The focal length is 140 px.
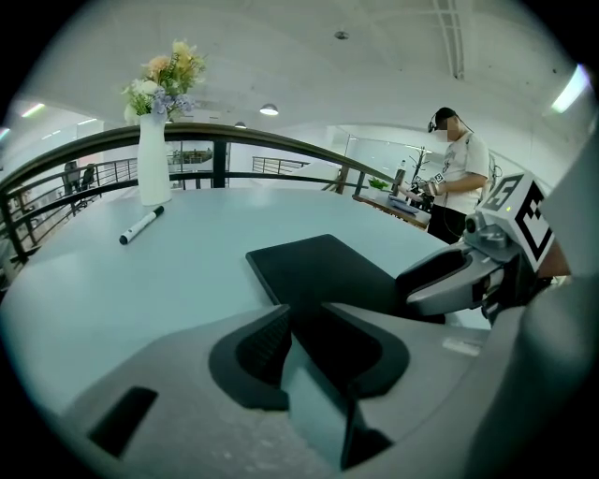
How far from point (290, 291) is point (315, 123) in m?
4.790

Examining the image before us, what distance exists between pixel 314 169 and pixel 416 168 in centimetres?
199.5

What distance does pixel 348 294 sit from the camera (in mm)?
131

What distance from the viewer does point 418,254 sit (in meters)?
0.297

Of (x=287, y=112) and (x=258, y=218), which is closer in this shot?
(x=258, y=218)

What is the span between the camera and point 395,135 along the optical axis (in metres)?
3.213

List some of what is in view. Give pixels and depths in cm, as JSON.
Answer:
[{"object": "notebook", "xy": [318, 266], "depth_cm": 15.2}]

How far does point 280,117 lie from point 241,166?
3035 millimetres

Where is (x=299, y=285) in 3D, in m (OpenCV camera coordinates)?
(-0.005, 0.047, 0.131)

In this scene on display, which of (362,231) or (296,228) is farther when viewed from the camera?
(362,231)

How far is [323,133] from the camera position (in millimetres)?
3742

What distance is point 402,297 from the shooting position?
14.9 cm

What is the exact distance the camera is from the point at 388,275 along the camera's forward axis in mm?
178

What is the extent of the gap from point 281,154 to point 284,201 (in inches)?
218.50

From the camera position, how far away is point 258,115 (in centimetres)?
451.5

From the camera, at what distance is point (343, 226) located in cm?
35.5

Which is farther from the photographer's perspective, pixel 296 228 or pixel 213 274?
pixel 296 228

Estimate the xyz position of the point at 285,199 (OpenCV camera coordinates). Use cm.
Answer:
(-6.6, -13.2, 49.1)
